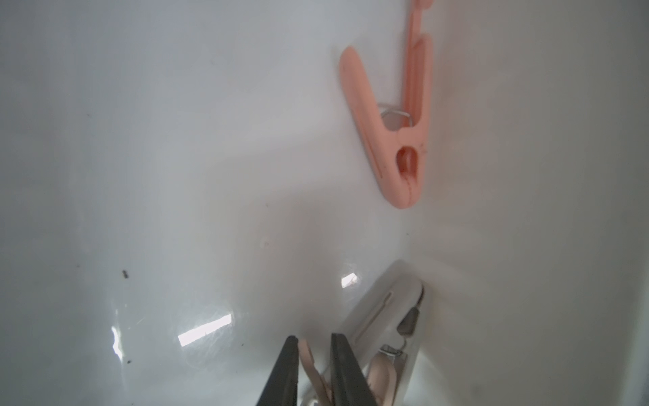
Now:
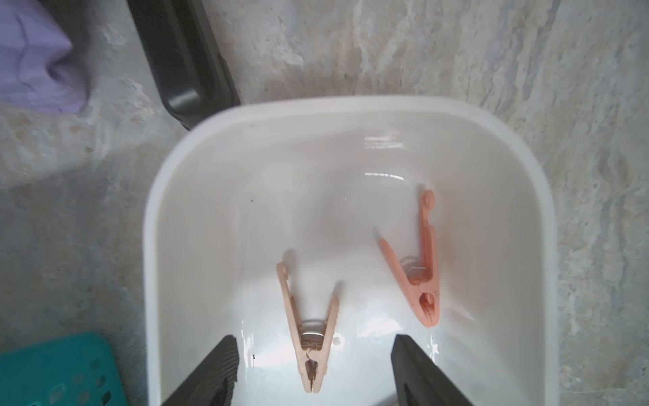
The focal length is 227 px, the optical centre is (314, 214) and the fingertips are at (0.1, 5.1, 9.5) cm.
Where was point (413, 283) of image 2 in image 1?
[390, 127]
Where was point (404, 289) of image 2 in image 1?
[370, 142]
